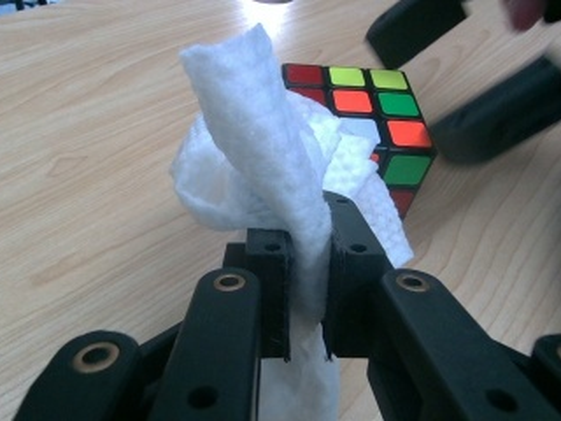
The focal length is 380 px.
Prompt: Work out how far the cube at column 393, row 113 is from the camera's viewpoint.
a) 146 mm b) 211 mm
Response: a) 146 mm

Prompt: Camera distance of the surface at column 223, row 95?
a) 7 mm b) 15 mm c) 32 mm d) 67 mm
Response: d) 67 mm

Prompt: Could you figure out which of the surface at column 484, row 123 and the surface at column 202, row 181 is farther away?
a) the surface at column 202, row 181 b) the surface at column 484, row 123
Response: b) the surface at column 484, row 123

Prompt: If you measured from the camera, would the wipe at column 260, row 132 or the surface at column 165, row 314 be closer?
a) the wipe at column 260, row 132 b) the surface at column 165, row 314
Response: a) the wipe at column 260, row 132

